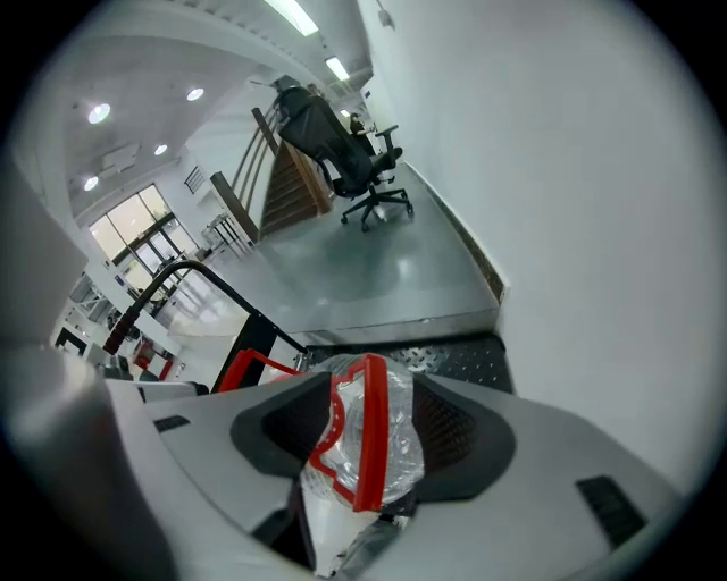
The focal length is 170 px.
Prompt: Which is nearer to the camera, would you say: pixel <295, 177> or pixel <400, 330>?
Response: Pixel <400, 330>

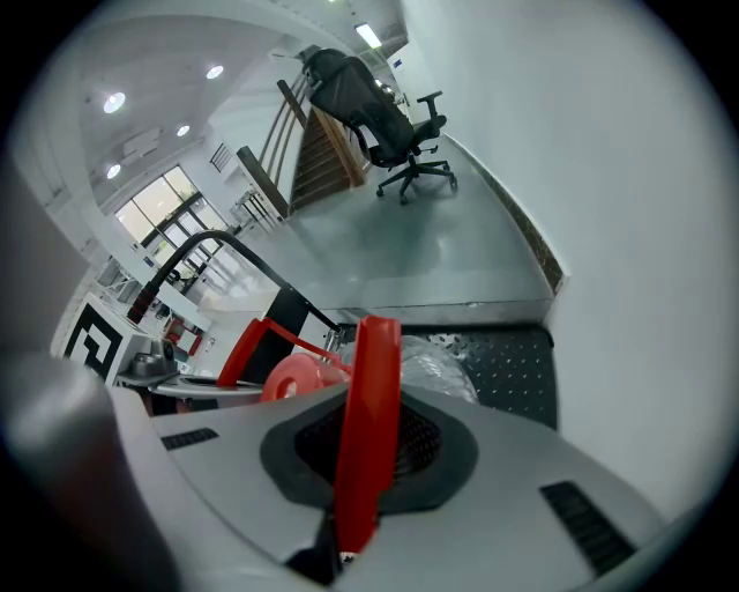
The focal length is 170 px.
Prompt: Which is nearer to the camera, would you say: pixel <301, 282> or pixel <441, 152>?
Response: Pixel <301, 282>

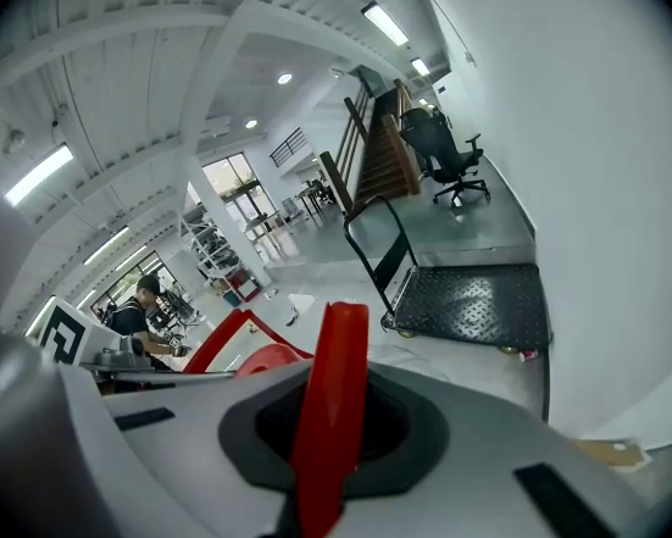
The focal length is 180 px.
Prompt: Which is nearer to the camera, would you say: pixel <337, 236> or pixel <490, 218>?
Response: Pixel <490, 218>

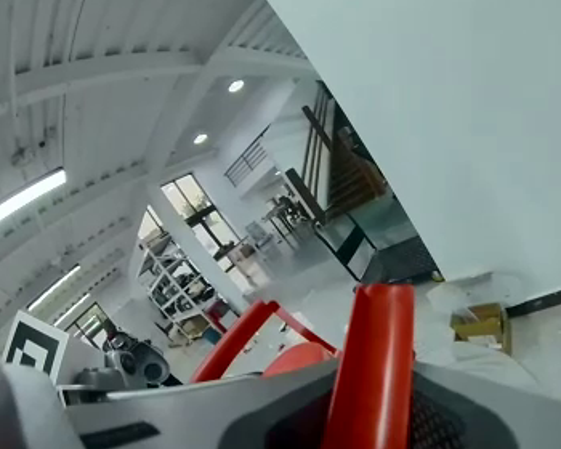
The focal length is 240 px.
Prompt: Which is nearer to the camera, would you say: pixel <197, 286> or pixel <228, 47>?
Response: Pixel <228, 47>

